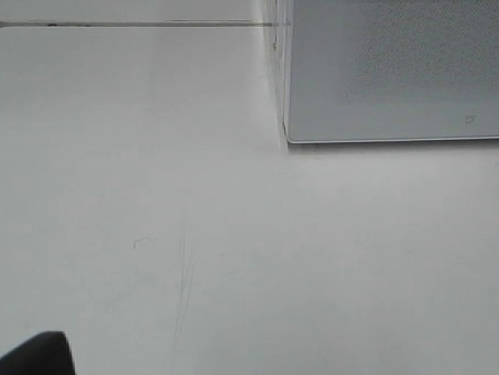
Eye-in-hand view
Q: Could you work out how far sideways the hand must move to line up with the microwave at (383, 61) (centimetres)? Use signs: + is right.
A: 7.7
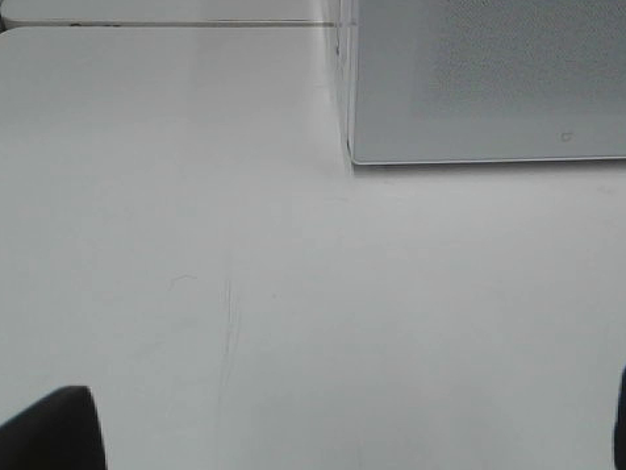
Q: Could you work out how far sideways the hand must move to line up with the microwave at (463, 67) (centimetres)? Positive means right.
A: 7.6
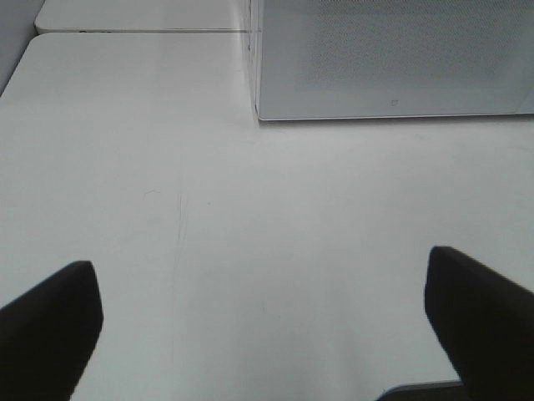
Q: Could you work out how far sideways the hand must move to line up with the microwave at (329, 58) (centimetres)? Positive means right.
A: 7.6
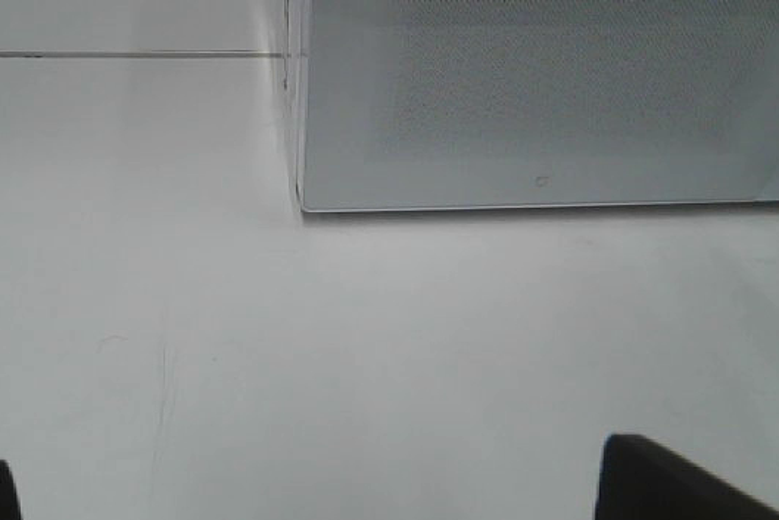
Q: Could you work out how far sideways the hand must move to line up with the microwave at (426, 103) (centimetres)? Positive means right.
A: 7.6
